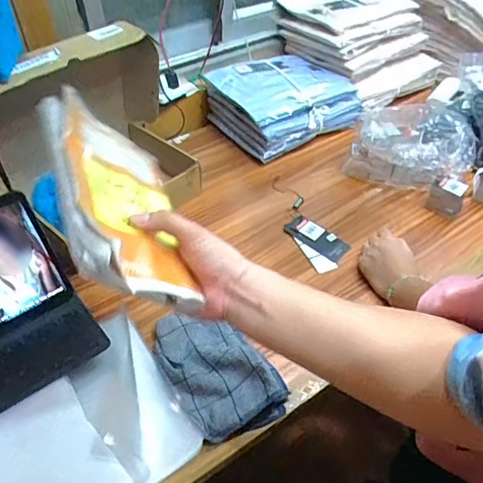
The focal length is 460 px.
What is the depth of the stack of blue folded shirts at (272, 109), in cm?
98.9
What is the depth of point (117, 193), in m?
0.414
